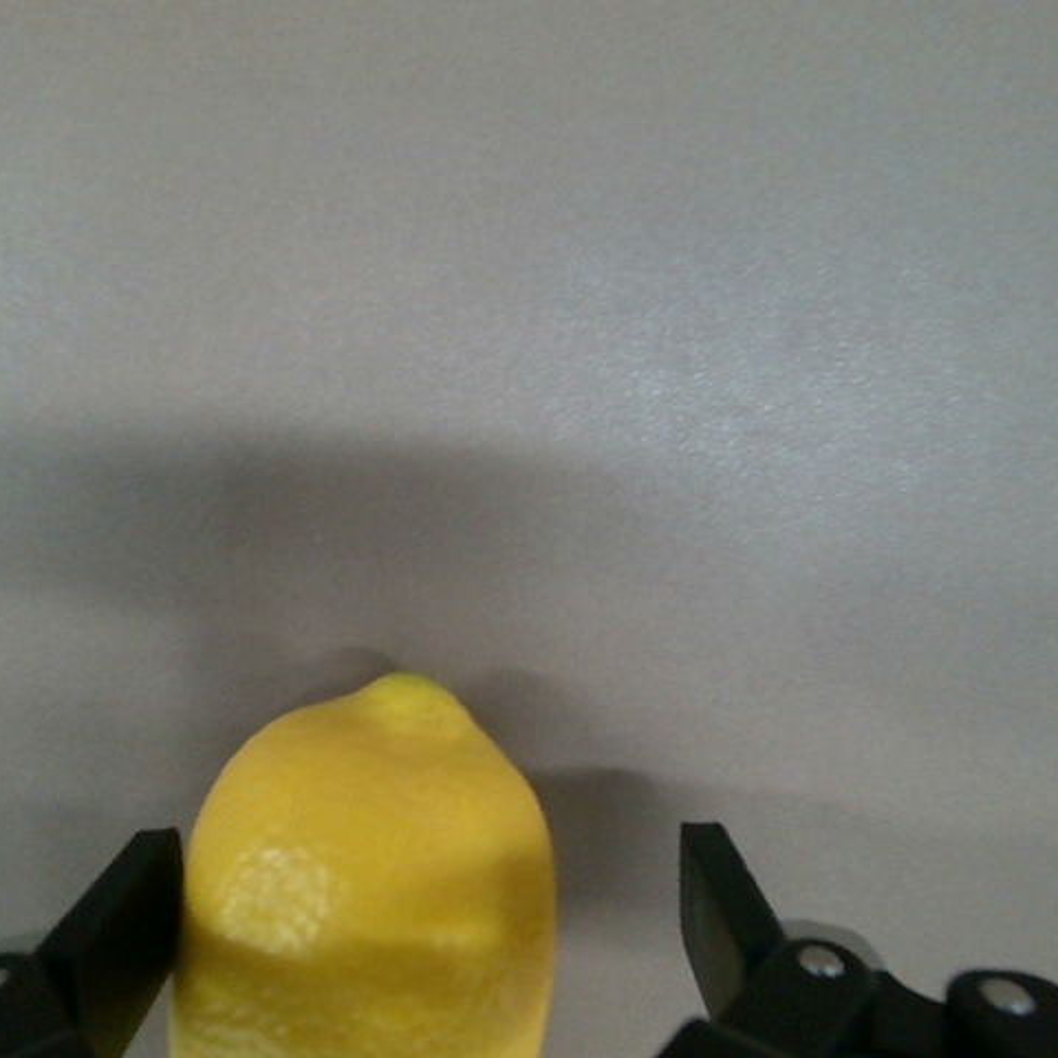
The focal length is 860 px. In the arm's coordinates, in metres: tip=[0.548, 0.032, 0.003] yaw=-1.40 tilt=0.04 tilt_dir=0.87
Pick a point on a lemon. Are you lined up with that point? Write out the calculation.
Lemon: pixel (371, 880)
Where the gripper would land: (432, 842)
Offset right in the image ≈ -0.005 m
Offset up in the image ≈ 0.013 m (measured in the arm's xy plane; from this camera angle, the point appears below the landing spot)
Image right, in the arm's axes = (cos(yaw), sin(yaw)) = (cos(-1.40), sin(-1.40)) = (0.170, -0.985)
Image up, in the arm's axes = (-sin(yaw), cos(yaw)) = (0.985, 0.170)
Move = offset right × image right + offset up × image up = -0.005 × (0.170, -0.985) + 0.013 × (0.985, 0.170) = (0.012, 0.007) m
Goal = tip + move = (0.548, 0.032) + (0.012, 0.007) = (0.560, 0.039) m
Distance to move = √(0.012² + 0.007²) = 0.014 m
Lined up (within 0.02 m)? 0.014 < 0.02, so yes
